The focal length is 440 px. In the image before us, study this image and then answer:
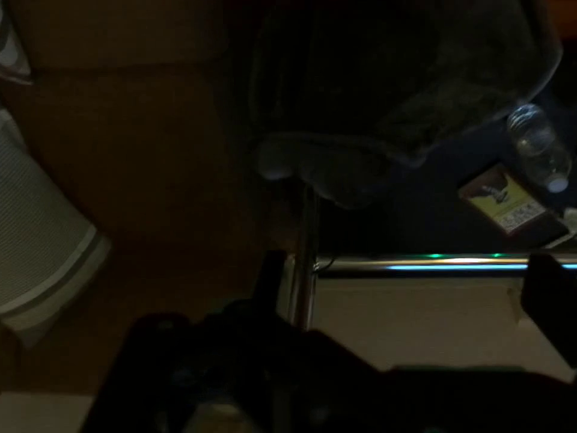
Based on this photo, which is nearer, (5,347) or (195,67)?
(195,67)

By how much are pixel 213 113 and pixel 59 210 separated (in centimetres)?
42.7

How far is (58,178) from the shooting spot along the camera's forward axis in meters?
0.902

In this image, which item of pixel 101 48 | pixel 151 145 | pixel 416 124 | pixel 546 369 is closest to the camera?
pixel 416 124

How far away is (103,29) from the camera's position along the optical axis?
0.648 meters

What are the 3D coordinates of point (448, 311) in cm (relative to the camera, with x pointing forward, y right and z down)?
(145.2, 53.9, 32.0)

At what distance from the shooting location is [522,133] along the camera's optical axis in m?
0.563

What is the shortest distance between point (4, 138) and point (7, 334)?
493mm

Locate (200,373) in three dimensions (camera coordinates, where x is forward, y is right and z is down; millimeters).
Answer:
(113, -22, 40)

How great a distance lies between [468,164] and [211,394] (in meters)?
0.584

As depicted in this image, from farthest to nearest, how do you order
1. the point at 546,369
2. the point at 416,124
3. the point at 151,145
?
the point at 546,369
the point at 151,145
the point at 416,124

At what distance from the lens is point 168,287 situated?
3.495 feet

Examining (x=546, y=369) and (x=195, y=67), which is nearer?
(x=195, y=67)

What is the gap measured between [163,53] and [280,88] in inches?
10.32

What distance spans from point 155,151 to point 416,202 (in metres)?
0.474

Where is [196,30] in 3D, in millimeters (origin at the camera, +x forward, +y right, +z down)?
(643, -130, -265)

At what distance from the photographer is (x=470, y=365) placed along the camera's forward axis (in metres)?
1.330

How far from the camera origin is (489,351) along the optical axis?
1.347m

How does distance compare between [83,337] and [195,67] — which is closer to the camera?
[195,67]

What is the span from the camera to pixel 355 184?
1.507 ft

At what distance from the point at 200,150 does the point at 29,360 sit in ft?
2.108

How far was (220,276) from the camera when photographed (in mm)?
1070

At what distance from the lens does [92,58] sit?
69.0 centimetres
